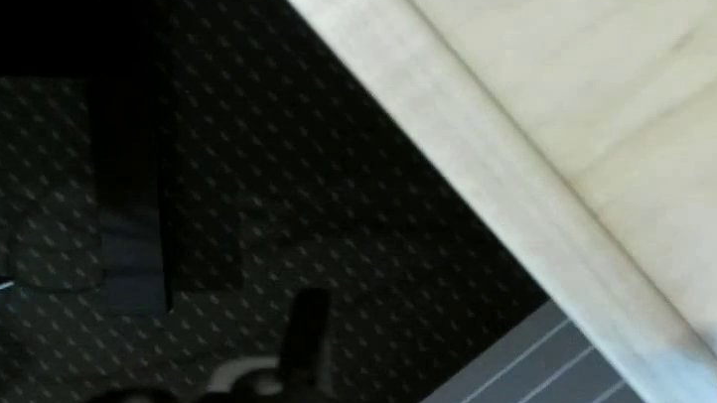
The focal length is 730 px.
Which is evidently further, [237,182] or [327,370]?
[237,182]

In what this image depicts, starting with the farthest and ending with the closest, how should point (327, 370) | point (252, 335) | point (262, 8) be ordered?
point (252, 335) → point (262, 8) → point (327, 370)

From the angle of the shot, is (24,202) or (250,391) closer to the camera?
(250,391)

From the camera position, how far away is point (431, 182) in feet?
2.800

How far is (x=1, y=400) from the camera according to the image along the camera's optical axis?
974 millimetres

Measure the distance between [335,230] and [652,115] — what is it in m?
0.708

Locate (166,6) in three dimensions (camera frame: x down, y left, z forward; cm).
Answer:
(-21.9, 21.5, 84.8)

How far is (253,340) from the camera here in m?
0.916

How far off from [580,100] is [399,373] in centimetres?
76.5

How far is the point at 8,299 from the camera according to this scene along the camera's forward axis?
944 millimetres

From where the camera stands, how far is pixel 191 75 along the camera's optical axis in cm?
86.0

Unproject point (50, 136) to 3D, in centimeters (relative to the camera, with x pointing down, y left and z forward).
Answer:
(-7.7, 36.7, 90.0)

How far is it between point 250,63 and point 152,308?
0.324 m

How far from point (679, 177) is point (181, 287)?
798mm

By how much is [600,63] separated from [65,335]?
90.6 cm

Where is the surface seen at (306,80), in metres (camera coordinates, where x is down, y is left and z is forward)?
(-0.138, 0.059, 0.848)

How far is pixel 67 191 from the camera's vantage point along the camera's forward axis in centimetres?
91.2

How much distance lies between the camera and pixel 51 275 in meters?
0.933

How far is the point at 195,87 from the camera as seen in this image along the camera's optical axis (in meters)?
0.863

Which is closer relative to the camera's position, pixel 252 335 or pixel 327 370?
pixel 327 370

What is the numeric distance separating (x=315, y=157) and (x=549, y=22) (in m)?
0.694

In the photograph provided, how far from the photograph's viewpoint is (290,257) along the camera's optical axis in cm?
89.0

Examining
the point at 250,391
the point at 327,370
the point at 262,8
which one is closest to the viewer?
the point at 250,391
